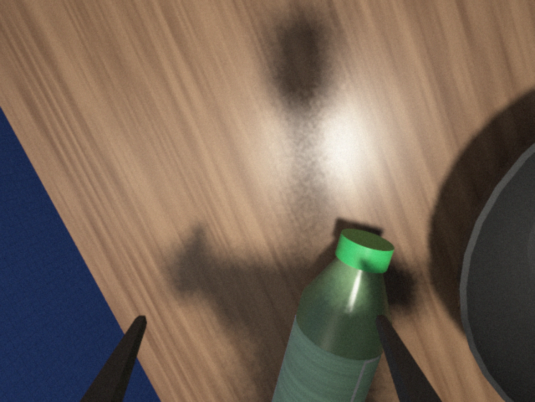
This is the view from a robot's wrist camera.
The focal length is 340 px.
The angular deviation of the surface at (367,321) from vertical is 58 deg.
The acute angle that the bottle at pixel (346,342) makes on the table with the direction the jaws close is 78 deg.
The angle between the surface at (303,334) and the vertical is 37 deg.
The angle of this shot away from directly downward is 16 deg.
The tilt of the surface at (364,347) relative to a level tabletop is 21 deg.
